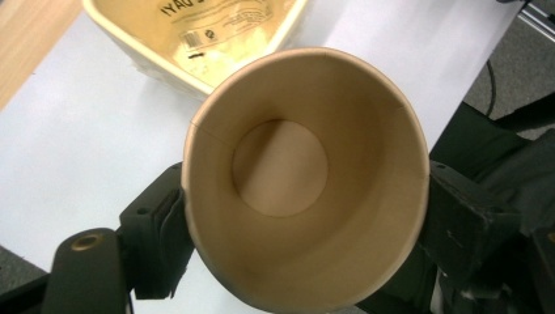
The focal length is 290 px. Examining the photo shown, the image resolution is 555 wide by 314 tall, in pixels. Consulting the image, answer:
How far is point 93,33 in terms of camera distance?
36.6cm

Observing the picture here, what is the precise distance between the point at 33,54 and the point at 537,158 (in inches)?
28.84

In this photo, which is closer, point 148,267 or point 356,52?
point 148,267

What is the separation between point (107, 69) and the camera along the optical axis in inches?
14.44

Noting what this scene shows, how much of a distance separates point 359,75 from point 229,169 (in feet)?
0.311

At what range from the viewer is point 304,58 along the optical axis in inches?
3.04

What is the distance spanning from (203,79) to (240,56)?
5.6cm

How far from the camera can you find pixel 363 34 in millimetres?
398

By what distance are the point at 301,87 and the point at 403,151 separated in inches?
1.56

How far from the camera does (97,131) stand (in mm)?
365

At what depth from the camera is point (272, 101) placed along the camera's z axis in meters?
0.116

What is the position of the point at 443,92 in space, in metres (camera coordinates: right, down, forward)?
(0.239, -0.094, 0.407)

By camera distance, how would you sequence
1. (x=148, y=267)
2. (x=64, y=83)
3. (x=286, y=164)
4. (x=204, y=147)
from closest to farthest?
(x=148, y=267), (x=204, y=147), (x=286, y=164), (x=64, y=83)

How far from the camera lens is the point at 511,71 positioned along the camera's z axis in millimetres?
1056

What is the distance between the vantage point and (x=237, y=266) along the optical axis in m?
0.087

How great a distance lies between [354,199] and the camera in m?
0.125

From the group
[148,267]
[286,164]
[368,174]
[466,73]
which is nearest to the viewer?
[148,267]

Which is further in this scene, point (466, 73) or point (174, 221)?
point (466, 73)

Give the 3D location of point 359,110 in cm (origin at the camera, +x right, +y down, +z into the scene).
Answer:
(2.8, -1.6, 9.7)

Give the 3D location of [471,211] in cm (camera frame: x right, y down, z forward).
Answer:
(4.6, 1.3, 6.6)

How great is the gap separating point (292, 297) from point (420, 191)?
0.049 metres

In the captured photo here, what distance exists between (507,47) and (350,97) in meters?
1.326
